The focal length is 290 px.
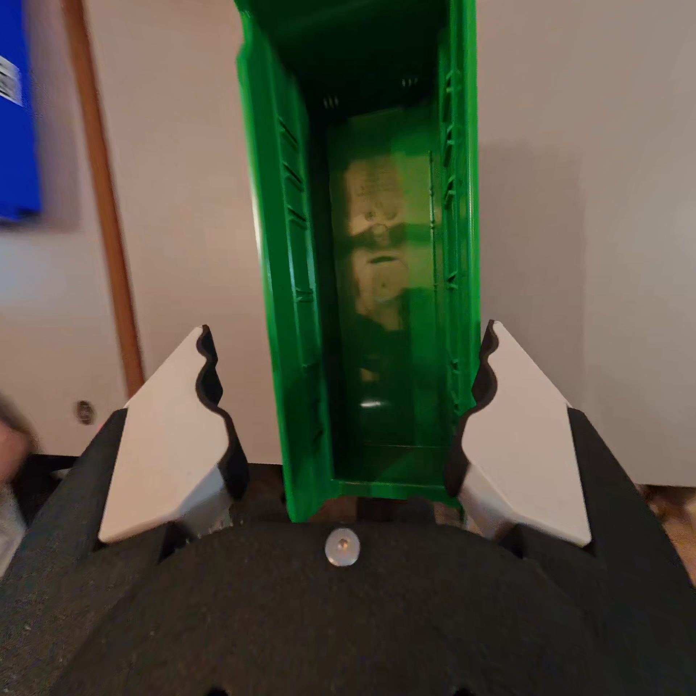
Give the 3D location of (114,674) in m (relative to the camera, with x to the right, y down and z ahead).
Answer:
(-0.030, 0.042, 0.038)

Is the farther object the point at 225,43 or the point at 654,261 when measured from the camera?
the point at 225,43

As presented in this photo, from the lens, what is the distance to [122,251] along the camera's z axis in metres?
0.362

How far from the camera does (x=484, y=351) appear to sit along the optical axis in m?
0.118

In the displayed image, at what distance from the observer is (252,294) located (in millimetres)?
322

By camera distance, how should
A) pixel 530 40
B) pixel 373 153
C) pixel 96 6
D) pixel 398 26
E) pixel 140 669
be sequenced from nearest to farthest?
pixel 140 669, pixel 398 26, pixel 373 153, pixel 530 40, pixel 96 6

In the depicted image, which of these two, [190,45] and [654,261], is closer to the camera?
[654,261]

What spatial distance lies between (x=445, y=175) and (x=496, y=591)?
0.192 meters

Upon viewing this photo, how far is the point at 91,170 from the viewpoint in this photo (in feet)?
1.120

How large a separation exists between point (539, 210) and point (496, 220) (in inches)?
1.33

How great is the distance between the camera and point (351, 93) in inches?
7.79

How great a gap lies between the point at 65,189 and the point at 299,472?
0.448 m

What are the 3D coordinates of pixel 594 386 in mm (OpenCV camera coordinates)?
(219, 35, 259)

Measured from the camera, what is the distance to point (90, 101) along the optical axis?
337mm

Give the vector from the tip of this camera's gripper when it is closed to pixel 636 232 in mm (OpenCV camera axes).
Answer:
(233, -79, 83)

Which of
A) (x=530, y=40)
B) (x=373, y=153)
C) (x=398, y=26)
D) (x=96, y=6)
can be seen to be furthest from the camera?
(x=96, y=6)

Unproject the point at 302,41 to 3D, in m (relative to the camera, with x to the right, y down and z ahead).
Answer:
(-0.026, -0.172, 0.164)

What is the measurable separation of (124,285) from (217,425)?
0.388 meters

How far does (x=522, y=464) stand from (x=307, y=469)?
137 millimetres

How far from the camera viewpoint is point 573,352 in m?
0.259

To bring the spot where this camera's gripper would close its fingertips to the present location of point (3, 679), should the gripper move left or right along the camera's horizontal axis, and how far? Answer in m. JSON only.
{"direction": "left", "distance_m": 0.047}

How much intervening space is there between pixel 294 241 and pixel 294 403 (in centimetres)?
9.5

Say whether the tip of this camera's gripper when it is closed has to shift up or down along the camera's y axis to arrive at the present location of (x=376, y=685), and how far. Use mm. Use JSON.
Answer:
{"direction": "down", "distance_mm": 57}

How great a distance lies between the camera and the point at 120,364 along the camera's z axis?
0.368m

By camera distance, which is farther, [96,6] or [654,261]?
[96,6]

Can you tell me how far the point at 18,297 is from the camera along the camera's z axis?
394mm

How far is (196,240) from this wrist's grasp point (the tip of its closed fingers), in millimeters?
267
